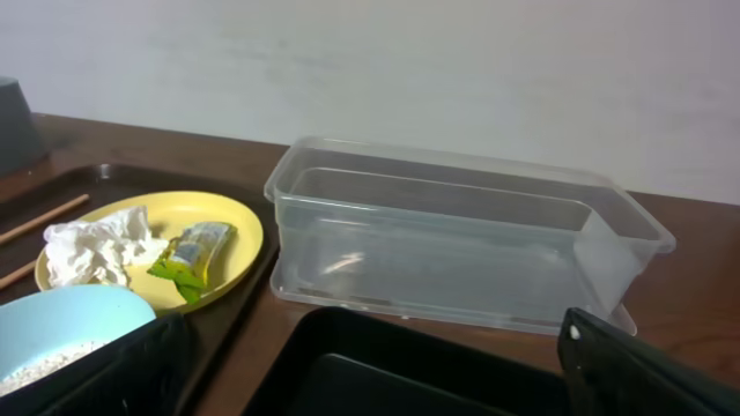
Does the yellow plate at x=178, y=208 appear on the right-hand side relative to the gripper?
Nope.
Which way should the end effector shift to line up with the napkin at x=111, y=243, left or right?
Left.
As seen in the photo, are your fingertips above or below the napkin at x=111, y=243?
Below.
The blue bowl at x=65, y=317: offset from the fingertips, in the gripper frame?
Left by 8.1 in; down by 4.0 in; forward by 4.9 in.
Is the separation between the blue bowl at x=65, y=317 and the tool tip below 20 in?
Yep.
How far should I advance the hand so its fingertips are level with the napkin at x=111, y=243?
8.4 in.
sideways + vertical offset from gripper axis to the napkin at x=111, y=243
Left by 9.0 in; down by 3.8 in.
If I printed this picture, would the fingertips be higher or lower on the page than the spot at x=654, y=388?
Higher.
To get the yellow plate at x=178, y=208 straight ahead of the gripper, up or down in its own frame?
Down.
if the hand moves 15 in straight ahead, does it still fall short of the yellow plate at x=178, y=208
Nope.
